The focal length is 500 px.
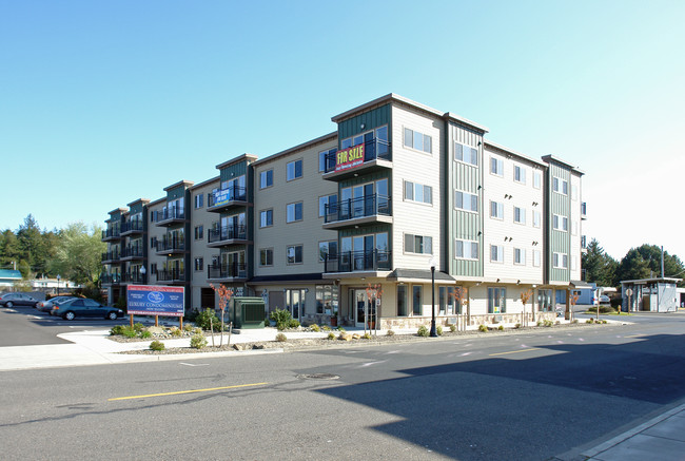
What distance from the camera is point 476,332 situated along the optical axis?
93.3 ft

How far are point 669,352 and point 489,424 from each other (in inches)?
609

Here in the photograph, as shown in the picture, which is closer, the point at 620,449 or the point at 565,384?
the point at 620,449

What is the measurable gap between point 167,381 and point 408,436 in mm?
6436

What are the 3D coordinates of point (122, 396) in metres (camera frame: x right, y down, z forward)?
(-4.18, 3.15, 9.53)

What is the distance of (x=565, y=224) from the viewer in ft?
148

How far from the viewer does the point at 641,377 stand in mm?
13367

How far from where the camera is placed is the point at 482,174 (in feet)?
116

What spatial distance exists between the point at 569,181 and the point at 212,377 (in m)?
42.2

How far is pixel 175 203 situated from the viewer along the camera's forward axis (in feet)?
174

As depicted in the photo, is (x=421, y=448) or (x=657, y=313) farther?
(x=657, y=313)

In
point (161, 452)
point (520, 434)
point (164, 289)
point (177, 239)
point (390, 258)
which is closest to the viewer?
point (161, 452)

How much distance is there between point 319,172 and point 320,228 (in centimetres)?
391

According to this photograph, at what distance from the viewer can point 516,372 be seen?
1317 centimetres

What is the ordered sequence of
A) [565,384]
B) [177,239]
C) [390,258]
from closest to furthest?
[565,384] < [390,258] < [177,239]

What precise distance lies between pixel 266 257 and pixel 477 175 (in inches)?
681

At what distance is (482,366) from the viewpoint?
14.3 m

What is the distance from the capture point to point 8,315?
127 feet

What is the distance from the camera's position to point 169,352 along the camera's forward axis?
17.0 metres

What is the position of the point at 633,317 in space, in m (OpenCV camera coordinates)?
(31.04, 9.20, 53.34)

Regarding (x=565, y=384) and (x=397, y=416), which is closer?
(x=397, y=416)

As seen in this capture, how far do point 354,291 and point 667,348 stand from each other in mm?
16979

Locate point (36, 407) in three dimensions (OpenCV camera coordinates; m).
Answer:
(-5.22, 3.02, 8.54)
